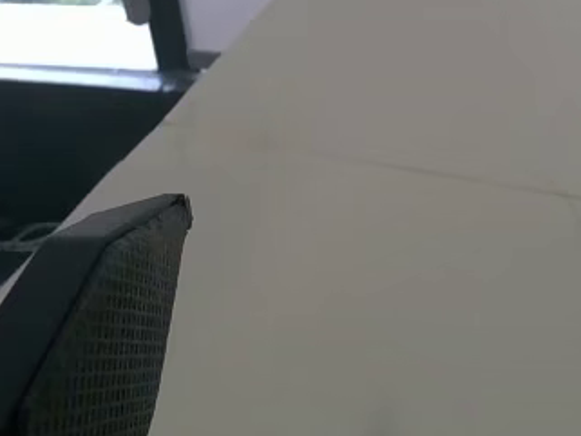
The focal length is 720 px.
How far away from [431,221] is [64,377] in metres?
0.26

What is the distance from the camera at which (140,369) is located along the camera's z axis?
0.09 meters

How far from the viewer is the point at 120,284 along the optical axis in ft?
0.26

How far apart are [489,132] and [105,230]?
0.31 m

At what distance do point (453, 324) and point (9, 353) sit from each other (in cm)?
22.0

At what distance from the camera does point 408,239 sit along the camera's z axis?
30.4 centimetres

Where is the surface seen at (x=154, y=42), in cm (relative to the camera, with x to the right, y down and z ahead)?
(-21.7, -28.5, 116.4)

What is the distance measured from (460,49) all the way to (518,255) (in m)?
0.19

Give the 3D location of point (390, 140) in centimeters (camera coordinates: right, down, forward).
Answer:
(5.1, -4.0, 36.4)

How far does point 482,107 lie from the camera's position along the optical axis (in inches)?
15.02

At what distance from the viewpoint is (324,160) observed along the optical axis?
0.35 metres

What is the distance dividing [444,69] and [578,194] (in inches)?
5.19

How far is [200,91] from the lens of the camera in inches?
16.28

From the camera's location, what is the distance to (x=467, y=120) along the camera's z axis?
37.3 cm

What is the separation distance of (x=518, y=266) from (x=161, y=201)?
0.22 meters

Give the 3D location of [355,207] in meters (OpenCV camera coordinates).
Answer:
(0.030, -0.005, 0.324)

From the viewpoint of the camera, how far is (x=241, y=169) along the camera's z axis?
0.35 m

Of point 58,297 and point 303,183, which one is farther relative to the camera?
point 303,183

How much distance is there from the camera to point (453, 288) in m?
0.28
